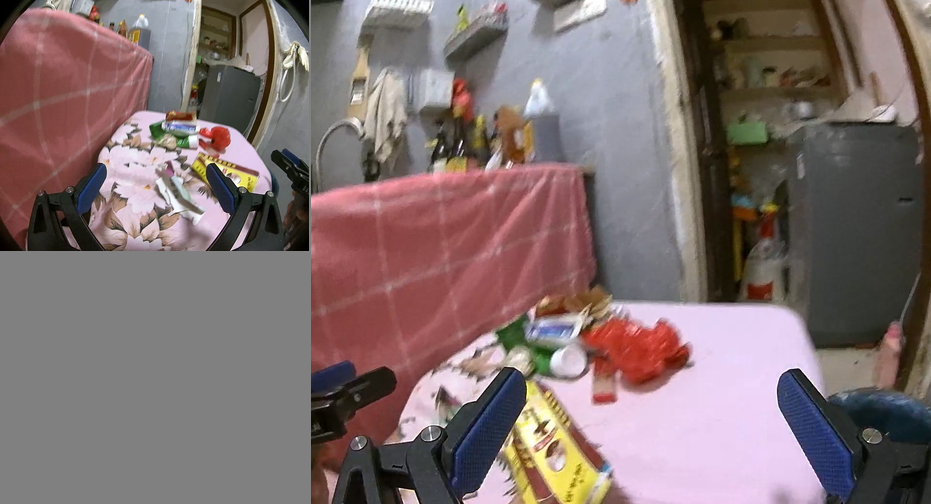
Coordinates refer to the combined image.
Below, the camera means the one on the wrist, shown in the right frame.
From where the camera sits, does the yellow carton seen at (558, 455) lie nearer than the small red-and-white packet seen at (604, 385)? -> Yes.
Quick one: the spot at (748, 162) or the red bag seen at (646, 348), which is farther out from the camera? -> spot at (748, 162)
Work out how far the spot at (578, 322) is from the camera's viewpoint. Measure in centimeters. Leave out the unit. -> 31.7
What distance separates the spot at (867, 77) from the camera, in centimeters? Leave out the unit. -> 96.6
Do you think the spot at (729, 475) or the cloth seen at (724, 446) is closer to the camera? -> spot at (729, 475)
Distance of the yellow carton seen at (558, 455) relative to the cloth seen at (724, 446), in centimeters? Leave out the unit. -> 11.7
